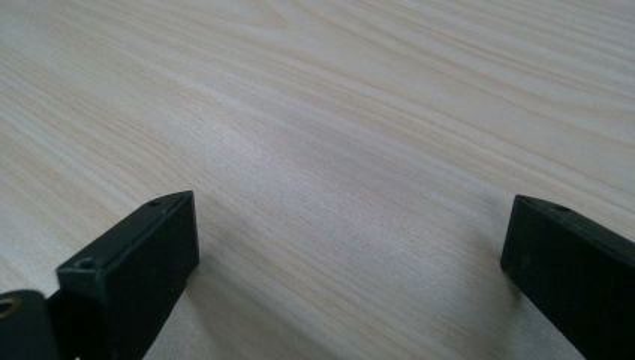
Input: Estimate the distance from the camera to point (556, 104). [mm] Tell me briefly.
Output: 127 millimeters.
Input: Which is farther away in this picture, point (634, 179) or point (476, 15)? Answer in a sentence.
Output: It's point (476, 15).
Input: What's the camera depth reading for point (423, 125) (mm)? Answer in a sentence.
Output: The camera is 123 millimeters from point (423, 125).
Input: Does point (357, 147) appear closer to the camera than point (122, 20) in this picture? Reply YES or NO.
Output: YES
